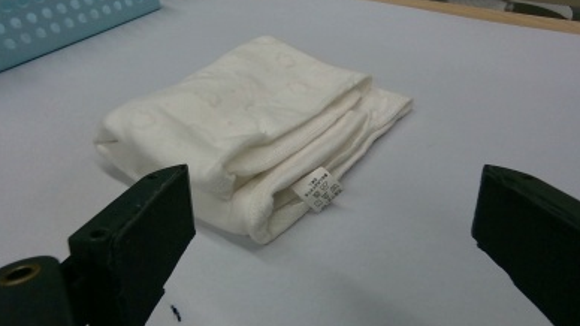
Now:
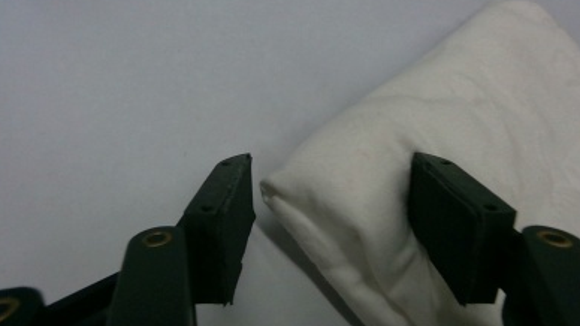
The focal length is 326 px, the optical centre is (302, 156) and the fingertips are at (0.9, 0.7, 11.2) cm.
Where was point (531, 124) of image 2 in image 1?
[244, 82]
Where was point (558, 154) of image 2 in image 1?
[266, 94]
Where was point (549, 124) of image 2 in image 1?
[264, 80]
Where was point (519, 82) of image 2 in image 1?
[243, 68]
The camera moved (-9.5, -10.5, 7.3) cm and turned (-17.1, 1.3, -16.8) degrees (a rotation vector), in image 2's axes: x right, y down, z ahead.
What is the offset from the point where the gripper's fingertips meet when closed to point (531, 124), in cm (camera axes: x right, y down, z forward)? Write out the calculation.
Match in image 1: (244, 82)
Lens distortion: small
Without the rotation = (244, 82) rotated by (17.1, -1.3, 16.8) degrees = (271, -48)
Shift in x = 271 − 531 = -260 px
Pixels from centre = 271 − 302 = -31 px
Depth = (focal length × move right − pixels from centre × move ahead) ÷ shift = (326 × (-9.5) − (-31) × 7.3) ÷ (-260) = (-3097 − (-226.3)) ÷ (-260) = -2870.7 ÷ (-260) = 11.0 cm
Right of the camera = (x − centre x) × depth ÷ focal length = (531 − 302) × 11.0 ÷ 326 = 7.7 cm
Down from the camera = (y − centre y) × depth ÷ focal length = (124 − 156) × 11.0 ÷ 326 = -1.1 cm
Offset = (right, down, depth) − fingertips = (7.7, -1.1, 11.0) − (0.9, 0.7, 11.2) = (6.8, -1.8, -0.2) cm
Between the fingers? no
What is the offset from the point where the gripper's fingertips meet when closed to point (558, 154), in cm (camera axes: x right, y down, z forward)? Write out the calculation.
Match in image 1: (266, 94)
Lens distortion: small
Without the rotation = (266, 94) rotated by (17.1, -1.3, 16.8) degrees = (291, -26)
Shift in x = 291 − 558 = -267 px
Pixels from centre = 291 − 302 = -11 px
Depth = (focal length × move right − pixels from centre × move ahead) ÷ shift = (326 × (-9.5) − (-11) × 7.3) ÷ (-267) = (-3097 − (-80.3)) ÷ (-267) = -3016.7 ÷ (-267) = 11.3 cm
Right of the camera = (x − centre x) × depth ÷ focal length = (558 − 302) × 11.3 ÷ 326 = 8.9 cm
Down from the camera = (y − centre y) × depth ÷ focal length = (154 − 156) × 11.3 ÷ 326 = -0.1 cm
Offset = (right, down, depth) − fingertips = (8.9, -0.1, 11.3) − (0.9, 0.7, 11.2) = (8.0, -0.8, 0.1) cm
Between the fingers? no
